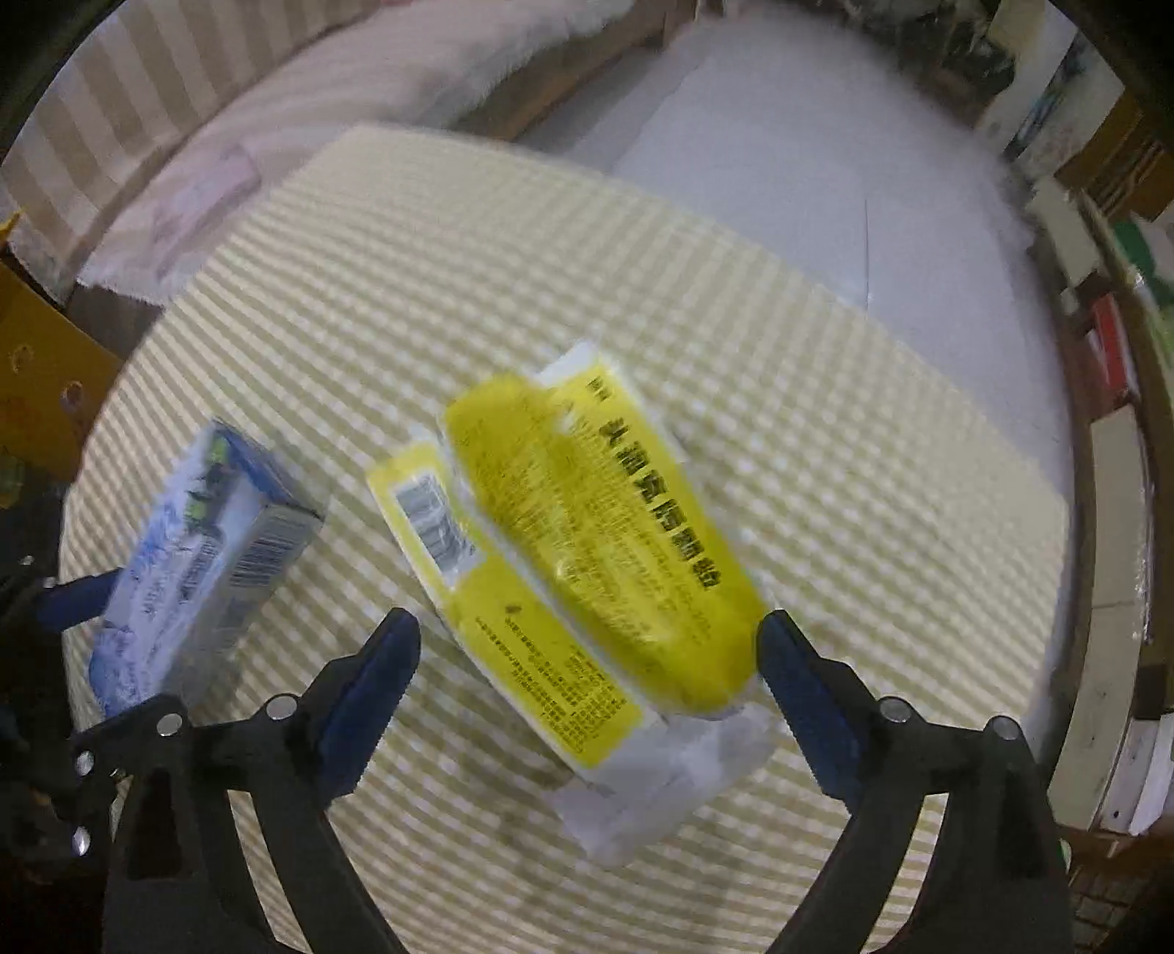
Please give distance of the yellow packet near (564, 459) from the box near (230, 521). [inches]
3.8 in

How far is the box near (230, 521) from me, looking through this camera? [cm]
9.6 cm

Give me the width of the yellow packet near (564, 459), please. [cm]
4.2 cm

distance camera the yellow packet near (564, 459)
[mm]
109 mm

